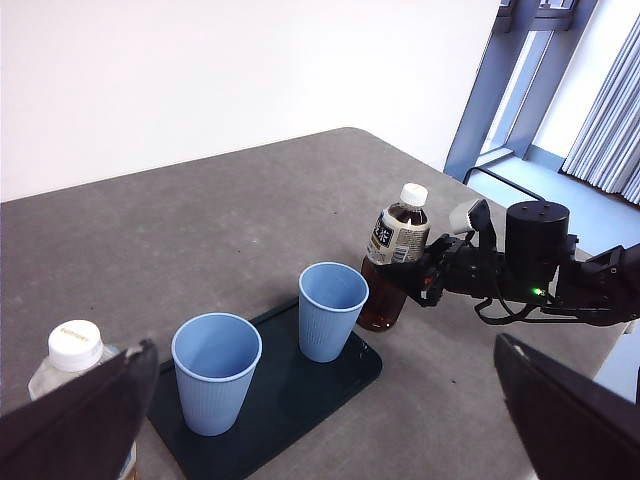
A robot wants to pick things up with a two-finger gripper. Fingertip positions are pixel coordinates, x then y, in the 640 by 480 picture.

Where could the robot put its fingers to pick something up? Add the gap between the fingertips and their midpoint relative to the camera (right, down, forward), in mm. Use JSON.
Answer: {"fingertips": [[174, 394], [264, 363]], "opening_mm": 90, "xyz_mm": [-102, 133, 439]}

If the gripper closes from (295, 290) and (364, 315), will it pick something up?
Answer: Yes

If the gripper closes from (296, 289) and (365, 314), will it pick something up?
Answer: Yes

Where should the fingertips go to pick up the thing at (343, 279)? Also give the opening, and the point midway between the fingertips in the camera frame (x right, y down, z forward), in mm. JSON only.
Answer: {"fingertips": [[293, 292], [365, 311]], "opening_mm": 90, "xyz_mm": [2, 75, 552]}

